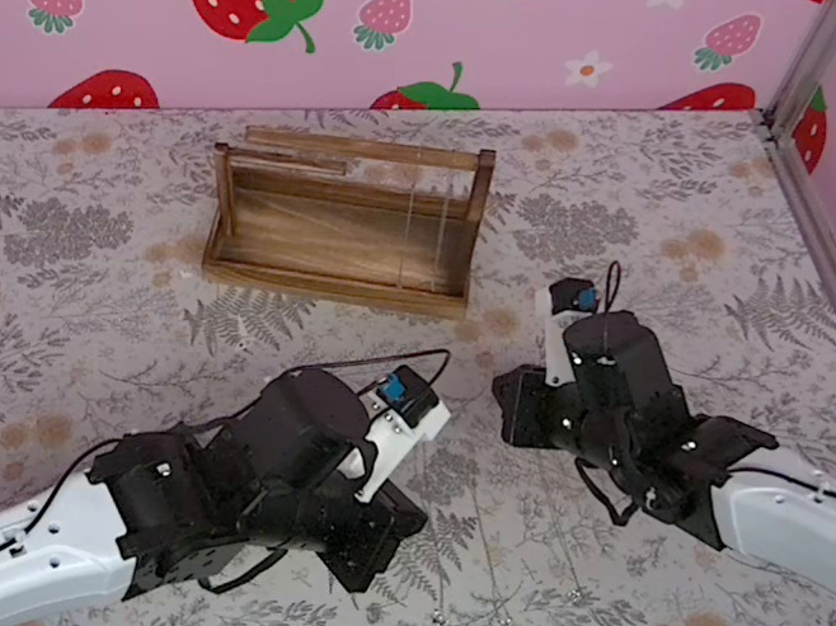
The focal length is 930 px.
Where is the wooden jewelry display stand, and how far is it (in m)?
(300, 210), 1.134 m
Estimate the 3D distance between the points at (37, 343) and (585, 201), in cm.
67.7
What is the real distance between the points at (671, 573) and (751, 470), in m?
0.314
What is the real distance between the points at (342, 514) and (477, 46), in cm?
72.7
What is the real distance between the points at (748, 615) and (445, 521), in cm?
28.1
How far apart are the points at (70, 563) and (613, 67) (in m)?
0.993
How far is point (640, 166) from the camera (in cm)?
118.8
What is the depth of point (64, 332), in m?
1.030
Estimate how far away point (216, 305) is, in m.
1.055
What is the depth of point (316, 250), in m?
1.101
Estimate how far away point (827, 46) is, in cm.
115.6
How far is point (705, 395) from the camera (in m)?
0.982
